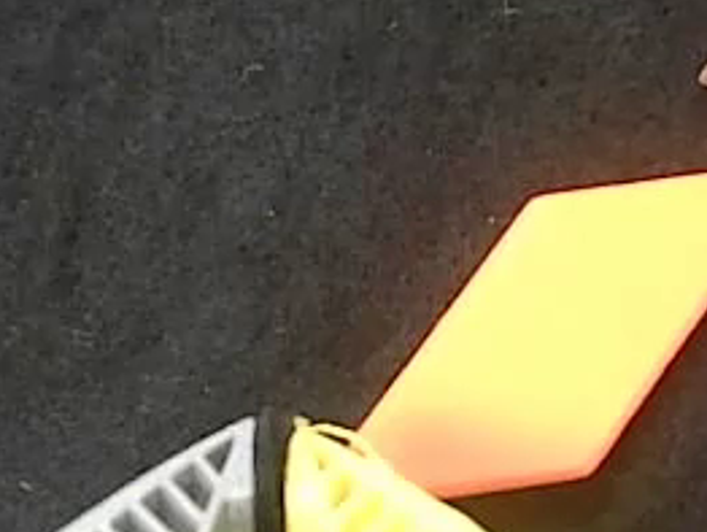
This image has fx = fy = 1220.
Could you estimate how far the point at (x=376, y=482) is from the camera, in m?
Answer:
~0.124 metres
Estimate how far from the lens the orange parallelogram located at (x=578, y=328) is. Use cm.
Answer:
~14.7 centimetres
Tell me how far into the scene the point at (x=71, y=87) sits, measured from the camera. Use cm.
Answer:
~16.7 centimetres
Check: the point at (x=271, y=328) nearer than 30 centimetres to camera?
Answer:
Yep
